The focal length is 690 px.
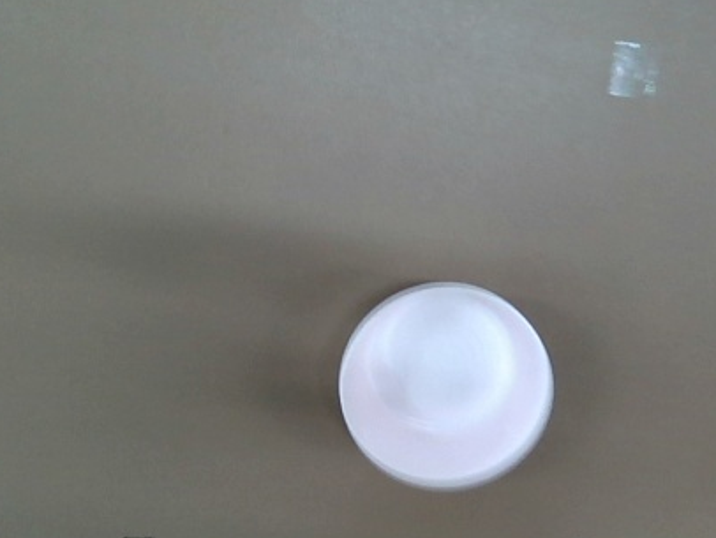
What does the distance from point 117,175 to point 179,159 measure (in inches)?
1.47

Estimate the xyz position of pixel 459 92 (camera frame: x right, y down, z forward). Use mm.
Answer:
(58, -100, 388)

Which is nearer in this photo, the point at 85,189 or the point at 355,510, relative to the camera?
the point at 85,189

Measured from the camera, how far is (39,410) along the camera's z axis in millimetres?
440

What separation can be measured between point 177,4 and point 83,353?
0.21 m

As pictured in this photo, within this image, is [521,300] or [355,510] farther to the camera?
[355,510]

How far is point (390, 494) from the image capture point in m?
0.44

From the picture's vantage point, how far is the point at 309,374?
1.405 feet

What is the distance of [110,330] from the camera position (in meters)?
0.43

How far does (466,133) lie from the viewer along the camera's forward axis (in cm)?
39.3

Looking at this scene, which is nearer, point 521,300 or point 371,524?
point 521,300

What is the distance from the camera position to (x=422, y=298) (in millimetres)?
408

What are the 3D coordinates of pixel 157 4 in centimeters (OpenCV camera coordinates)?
(-10.9, -14.4, 38.6)

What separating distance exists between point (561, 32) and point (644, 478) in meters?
0.29

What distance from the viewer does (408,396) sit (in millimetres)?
422

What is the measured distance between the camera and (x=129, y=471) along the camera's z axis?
1.464 feet

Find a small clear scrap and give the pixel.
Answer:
(632, 67)

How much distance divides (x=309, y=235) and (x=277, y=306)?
4.8cm

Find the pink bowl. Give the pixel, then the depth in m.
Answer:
[445, 385], 0.421 m
